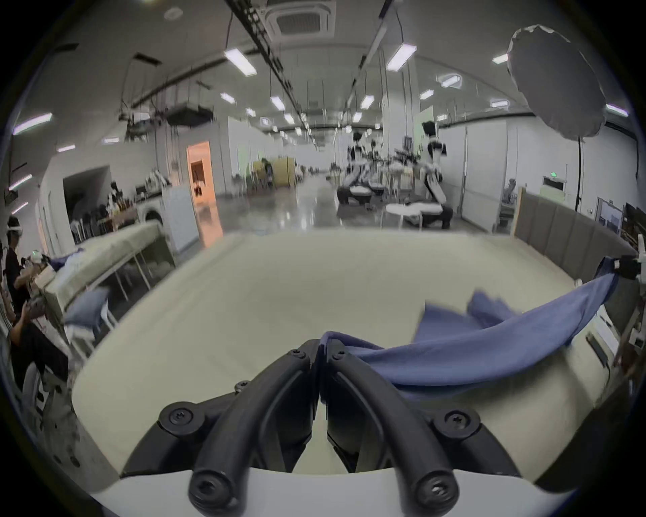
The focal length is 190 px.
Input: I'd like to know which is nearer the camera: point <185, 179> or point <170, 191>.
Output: point <170, 191>
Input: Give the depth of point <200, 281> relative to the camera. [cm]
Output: 57.6
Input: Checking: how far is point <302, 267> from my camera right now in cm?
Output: 64.8
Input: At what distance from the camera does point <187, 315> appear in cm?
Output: 41.7
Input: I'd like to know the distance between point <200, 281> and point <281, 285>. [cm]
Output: 30.7
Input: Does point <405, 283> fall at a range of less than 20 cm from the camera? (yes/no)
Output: No.
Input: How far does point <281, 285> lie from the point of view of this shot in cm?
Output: 55.1
